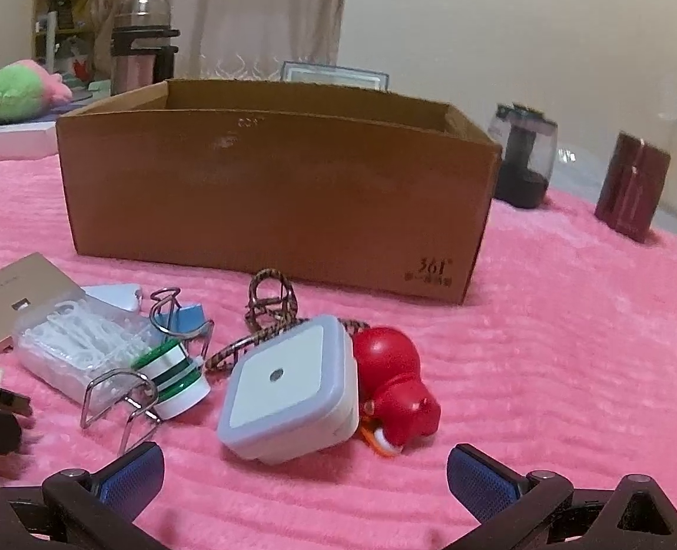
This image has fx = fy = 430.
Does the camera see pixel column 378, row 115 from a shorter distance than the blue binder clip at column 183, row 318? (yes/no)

no

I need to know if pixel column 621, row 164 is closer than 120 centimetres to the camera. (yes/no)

yes

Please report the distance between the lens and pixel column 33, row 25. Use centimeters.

141.4 centimetres

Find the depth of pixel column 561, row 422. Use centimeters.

22.6 centimetres

